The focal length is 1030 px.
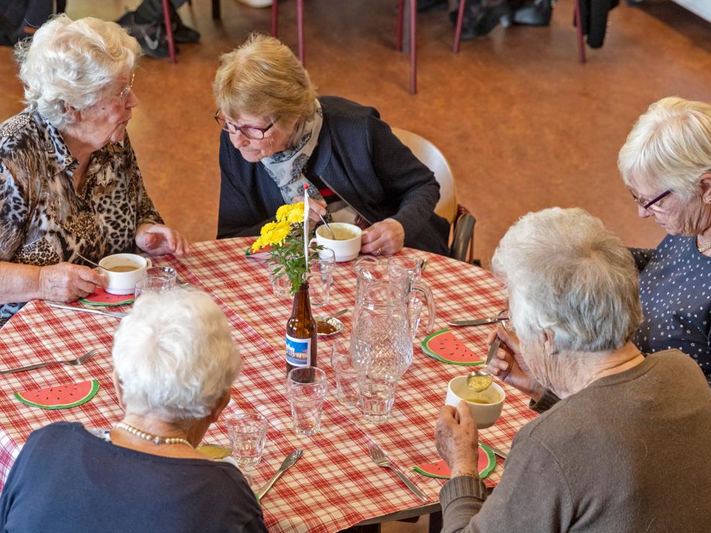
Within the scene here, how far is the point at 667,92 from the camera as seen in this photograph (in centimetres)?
650

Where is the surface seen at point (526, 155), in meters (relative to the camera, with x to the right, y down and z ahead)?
(0.96, -0.62, 5.77)

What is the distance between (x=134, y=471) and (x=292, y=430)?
0.61 metres

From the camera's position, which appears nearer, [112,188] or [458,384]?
[458,384]

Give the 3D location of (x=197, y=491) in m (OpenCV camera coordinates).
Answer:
(-0.27, 0.38, 1.73)

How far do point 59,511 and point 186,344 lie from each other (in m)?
0.35

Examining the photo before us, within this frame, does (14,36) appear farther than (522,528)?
Yes

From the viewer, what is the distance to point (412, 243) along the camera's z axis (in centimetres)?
339

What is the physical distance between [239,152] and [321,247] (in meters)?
0.73

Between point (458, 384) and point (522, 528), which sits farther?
point (458, 384)

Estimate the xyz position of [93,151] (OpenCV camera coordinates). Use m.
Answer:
(-0.78, -0.34, 3.05)

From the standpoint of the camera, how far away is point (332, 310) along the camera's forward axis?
9.17 feet

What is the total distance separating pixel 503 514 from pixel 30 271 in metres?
1.59

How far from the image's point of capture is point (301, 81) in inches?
125

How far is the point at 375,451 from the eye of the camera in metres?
2.23

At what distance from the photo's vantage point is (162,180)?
5.42 meters

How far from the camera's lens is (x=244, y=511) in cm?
179

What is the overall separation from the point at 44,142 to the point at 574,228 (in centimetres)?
164

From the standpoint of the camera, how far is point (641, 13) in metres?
7.74

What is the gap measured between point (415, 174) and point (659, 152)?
1072mm

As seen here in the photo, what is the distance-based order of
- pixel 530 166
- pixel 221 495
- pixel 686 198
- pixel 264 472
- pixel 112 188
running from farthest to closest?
pixel 530 166 > pixel 112 188 > pixel 686 198 > pixel 264 472 > pixel 221 495

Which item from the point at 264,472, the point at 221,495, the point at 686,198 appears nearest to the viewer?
the point at 221,495

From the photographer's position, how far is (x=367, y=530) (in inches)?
91.8
